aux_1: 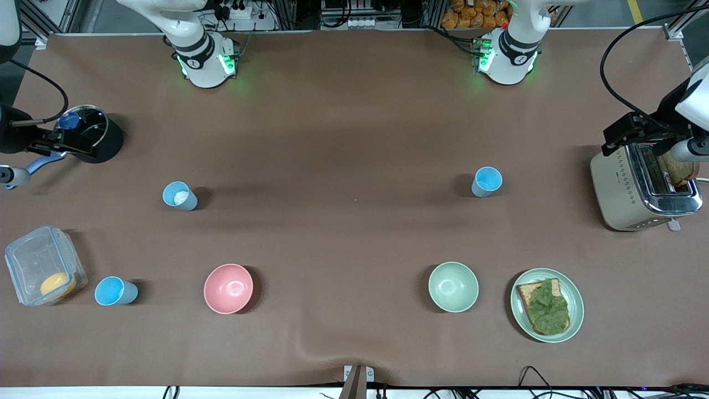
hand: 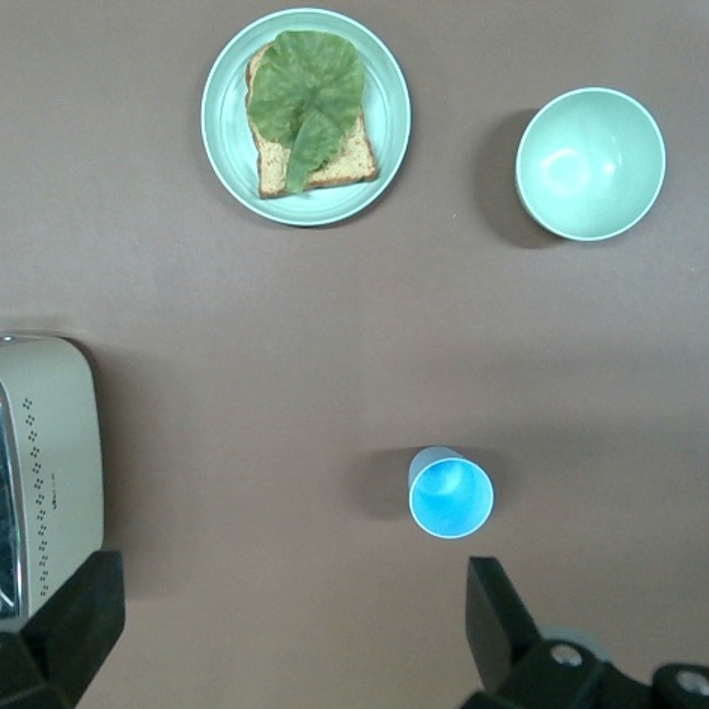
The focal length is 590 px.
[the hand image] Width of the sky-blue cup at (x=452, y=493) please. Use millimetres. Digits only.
84
